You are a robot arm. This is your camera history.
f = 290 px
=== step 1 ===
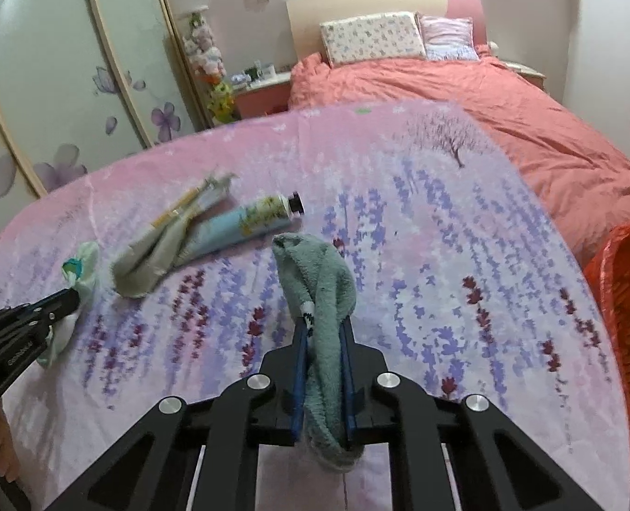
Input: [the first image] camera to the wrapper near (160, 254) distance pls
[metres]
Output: 0.188 m
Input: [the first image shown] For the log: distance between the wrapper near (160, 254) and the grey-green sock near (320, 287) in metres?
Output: 0.138 m
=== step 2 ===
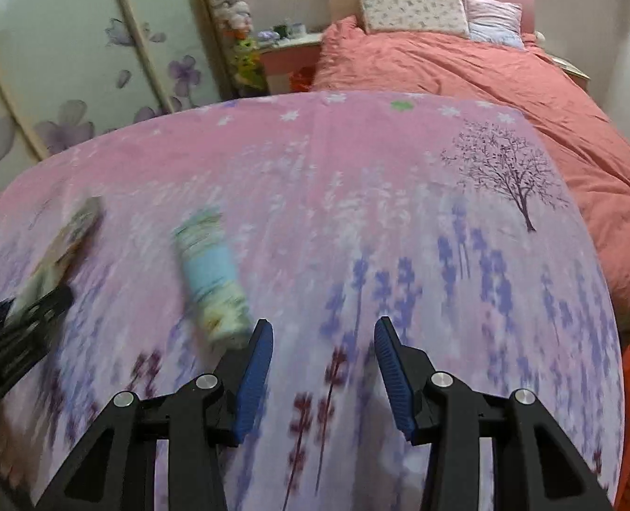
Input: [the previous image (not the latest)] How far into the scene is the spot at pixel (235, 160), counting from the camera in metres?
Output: 0.308 m
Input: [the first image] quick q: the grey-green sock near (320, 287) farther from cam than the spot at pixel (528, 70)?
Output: No
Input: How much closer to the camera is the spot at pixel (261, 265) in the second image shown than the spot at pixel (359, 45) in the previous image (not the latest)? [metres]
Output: 1.329 m
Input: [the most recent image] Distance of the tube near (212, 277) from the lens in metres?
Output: 0.143 m
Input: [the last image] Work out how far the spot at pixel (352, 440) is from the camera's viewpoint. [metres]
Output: 0.105 m
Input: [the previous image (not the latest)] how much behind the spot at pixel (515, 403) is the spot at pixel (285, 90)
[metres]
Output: 1.566 m
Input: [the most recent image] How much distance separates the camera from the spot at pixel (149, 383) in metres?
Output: 0.128 m
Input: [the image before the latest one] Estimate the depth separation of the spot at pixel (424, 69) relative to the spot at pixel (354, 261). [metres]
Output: 1.184 m
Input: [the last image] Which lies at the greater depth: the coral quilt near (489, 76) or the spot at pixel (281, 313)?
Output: The coral quilt near (489, 76)
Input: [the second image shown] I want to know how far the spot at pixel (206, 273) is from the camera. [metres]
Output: 0.145 m
